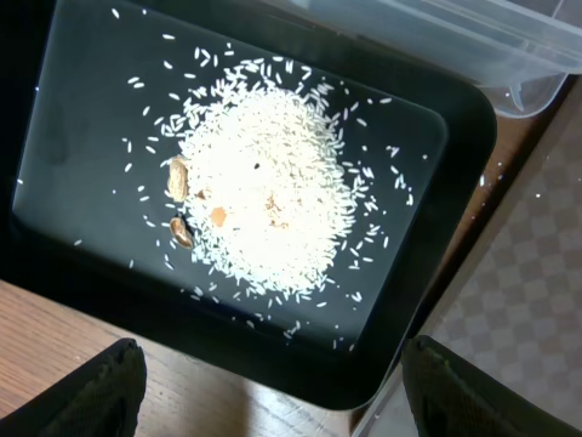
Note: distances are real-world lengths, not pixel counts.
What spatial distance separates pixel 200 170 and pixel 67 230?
0.103 metres

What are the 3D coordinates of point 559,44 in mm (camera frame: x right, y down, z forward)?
(88, -58, 134)

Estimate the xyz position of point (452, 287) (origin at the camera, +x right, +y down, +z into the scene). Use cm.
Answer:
(9.9, 4.2, 24.6)

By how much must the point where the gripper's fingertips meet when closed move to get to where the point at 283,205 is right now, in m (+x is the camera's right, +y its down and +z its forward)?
(0.001, -0.042, 0.147)

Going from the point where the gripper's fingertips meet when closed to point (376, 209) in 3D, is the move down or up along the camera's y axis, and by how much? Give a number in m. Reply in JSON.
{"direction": "up", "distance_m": 0.039}

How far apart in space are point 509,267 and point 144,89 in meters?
0.247

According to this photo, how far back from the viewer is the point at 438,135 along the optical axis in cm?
23.2

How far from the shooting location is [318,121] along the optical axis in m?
0.233

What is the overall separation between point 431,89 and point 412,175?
5.0 centimetres

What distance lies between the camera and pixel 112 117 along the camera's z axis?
0.791 ft

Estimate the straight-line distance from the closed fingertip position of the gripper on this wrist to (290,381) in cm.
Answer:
15.3

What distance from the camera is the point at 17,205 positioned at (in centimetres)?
25.6

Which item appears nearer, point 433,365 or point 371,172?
point 433,365

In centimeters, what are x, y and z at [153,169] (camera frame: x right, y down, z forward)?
(-8.7, -3.1, 24.5)

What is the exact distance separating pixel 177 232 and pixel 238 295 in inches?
2.24

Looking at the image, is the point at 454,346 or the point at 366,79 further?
the point at 454,346

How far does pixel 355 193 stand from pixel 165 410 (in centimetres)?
20.7

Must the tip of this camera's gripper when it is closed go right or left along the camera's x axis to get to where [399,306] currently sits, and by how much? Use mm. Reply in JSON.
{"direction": "right", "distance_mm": 69}

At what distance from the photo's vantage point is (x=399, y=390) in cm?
26.2

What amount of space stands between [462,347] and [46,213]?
0.286m

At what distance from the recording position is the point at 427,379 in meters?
0.079

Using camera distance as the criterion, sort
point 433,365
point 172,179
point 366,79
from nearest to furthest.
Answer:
point 433,365
point 366,79
point 172,179

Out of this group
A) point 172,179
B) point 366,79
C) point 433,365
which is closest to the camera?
point 433,365

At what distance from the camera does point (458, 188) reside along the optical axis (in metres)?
0.213

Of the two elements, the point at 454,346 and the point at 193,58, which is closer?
the point at 193,58

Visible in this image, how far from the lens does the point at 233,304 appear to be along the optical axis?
10.19 inches

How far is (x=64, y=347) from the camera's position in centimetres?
27.6
